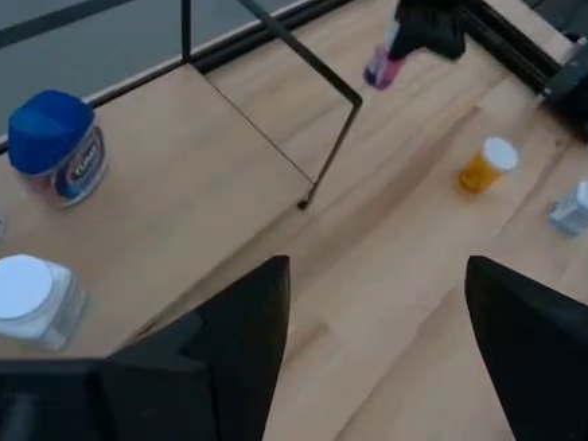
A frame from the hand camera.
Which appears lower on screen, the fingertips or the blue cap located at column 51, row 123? the fingertips
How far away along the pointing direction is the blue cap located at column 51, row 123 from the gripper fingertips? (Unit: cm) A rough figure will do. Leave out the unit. 21
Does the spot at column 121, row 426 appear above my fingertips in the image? no
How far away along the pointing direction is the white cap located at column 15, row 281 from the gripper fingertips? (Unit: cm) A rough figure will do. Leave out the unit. 13
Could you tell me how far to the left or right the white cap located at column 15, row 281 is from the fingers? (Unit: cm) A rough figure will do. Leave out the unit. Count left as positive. 21
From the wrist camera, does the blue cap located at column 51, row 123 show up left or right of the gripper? left
